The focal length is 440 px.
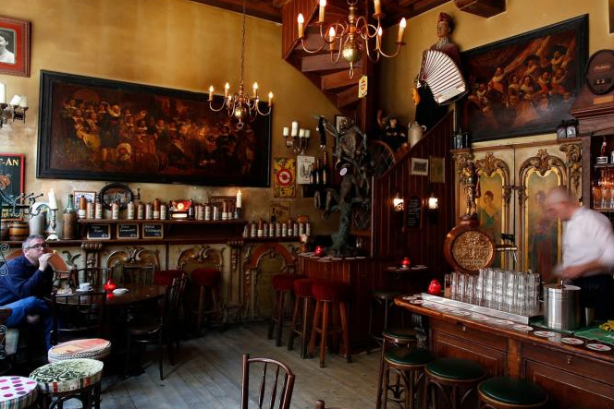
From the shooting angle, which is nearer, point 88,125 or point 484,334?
point 484,334

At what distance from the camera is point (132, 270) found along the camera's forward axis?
6.66 m

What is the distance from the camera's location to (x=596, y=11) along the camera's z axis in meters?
4.88

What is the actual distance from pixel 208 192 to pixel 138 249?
4.44 ft

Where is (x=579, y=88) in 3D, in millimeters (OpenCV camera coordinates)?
(3317, -1420, 5017)

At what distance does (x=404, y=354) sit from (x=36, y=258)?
13.2ft

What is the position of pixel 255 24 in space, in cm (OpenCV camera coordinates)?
(-86, -314, 773)

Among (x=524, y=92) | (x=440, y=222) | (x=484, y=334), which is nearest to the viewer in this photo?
(x=484, y=334)

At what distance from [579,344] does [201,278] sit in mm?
5373

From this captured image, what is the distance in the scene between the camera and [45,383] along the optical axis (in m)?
3.44

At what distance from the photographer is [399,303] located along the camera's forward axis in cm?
392

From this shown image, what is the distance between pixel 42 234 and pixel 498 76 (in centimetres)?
653

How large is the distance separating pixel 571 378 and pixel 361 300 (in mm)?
3470

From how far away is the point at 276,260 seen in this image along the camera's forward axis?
784 centimetres

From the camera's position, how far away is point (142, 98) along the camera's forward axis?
6841 mm

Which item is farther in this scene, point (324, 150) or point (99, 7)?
point (324, 150)

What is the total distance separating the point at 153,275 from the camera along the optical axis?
22.0ft

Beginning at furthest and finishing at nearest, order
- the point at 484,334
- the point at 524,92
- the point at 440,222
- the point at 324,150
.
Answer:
the point at 324,150 > the point at 440,222 > the point at 524,92 > the point at 484,334

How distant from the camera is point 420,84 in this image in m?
6.96

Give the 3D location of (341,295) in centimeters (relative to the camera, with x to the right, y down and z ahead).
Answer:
(45, 115, 554)

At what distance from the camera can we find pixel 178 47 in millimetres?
7129

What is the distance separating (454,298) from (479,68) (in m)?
4.06

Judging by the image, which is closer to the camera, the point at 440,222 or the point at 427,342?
the point at 427,342
